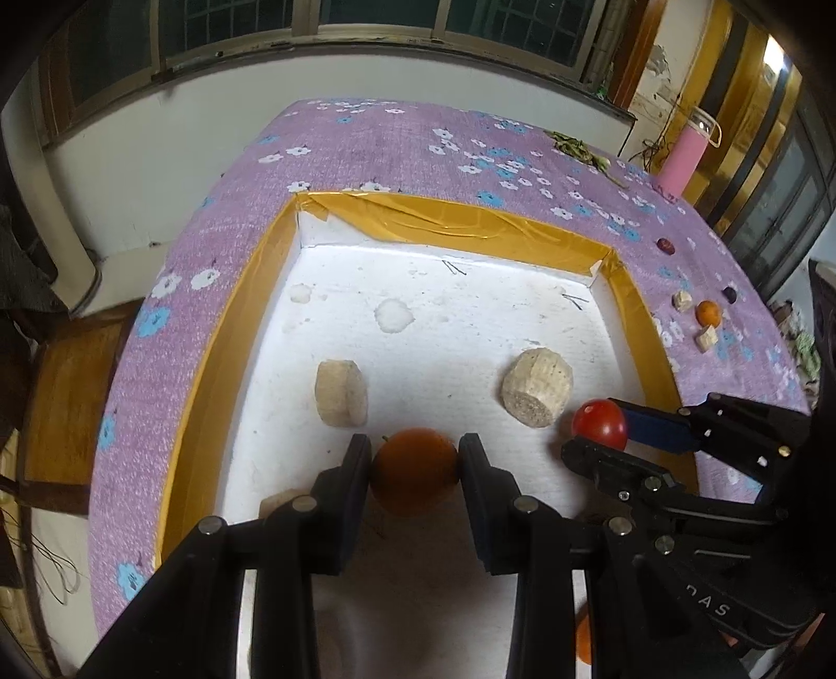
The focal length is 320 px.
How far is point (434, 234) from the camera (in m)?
0.196
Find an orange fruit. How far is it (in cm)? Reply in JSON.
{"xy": [413, 468], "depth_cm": 10.2}
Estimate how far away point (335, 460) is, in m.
0.131
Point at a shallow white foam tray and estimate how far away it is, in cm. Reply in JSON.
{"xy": [416, 607], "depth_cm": 10.2}
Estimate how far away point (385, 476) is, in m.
0.102
